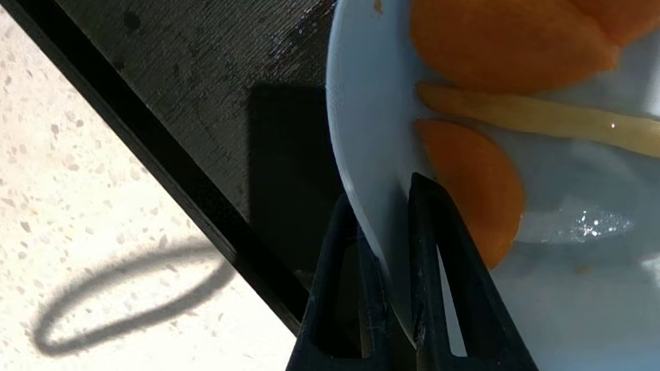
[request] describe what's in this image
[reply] A black gripper straddles the rim of a white plate holding orange pieces and a pale yellow strip, over a dark surface with a speckled light floor at the left.
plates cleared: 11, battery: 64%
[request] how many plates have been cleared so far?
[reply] 11 plates
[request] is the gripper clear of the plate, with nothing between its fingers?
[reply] No, the plate's rim is between the gripper's fingers.
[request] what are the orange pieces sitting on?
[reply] a white plate
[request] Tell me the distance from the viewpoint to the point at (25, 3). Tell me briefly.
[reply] Maybe 0.172 m.
